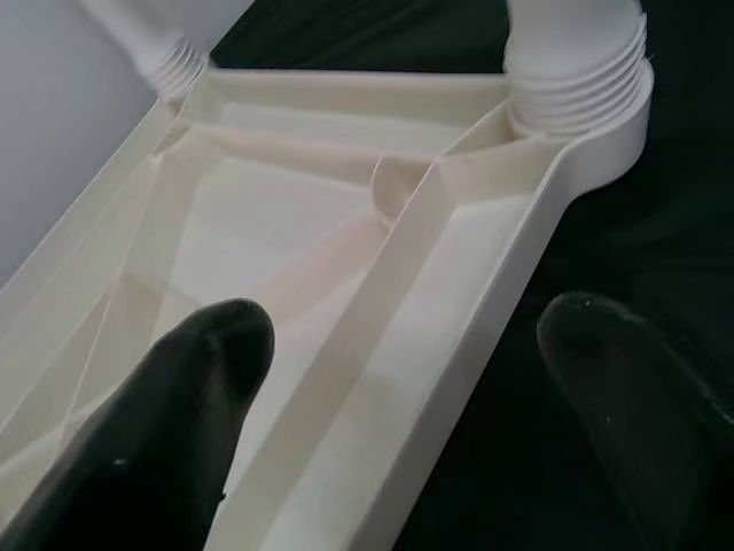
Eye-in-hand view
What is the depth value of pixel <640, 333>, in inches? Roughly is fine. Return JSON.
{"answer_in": 3}
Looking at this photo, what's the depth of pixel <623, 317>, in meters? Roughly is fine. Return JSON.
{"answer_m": 0.08}
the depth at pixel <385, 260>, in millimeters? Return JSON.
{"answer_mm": 179}
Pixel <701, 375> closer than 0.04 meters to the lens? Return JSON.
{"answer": false}
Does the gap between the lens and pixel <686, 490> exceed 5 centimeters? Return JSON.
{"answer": true}
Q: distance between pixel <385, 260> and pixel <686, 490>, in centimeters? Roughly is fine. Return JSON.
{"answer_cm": 13}
